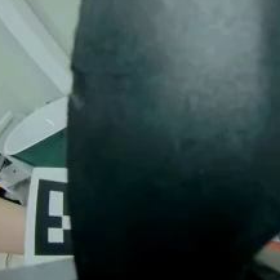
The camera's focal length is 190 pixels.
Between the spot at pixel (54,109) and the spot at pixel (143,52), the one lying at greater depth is the spot at pixel (54,109).
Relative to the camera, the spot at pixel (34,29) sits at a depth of 1.521 m.
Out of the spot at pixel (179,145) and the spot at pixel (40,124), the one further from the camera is the spot at pixel (40,124).
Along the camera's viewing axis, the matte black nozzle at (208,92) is 0.046 m out.
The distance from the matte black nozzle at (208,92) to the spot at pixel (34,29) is 1.983 m.
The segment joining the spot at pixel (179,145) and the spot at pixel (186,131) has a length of 0.004 m.
